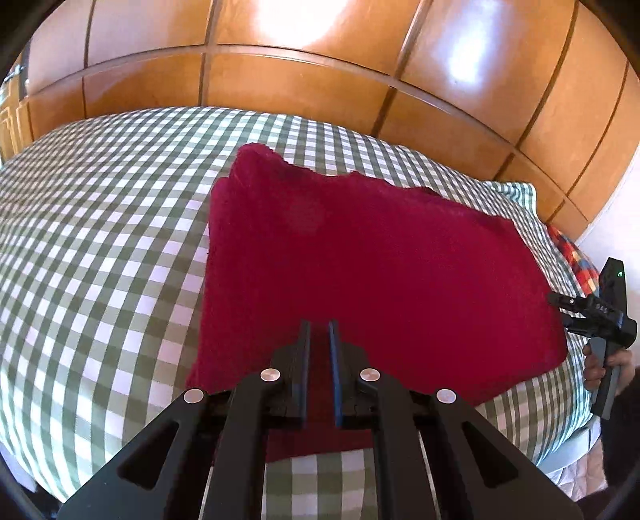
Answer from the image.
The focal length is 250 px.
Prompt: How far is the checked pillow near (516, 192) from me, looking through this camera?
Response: 53.0 cm

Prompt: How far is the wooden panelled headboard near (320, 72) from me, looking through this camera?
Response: 38.1 cm

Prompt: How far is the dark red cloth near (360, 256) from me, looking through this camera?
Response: 16.9 cm

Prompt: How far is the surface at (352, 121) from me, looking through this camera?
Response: 46.4 cm

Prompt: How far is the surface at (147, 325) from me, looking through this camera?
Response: 12.9 cm

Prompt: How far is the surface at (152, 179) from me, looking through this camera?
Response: 21.8 cm

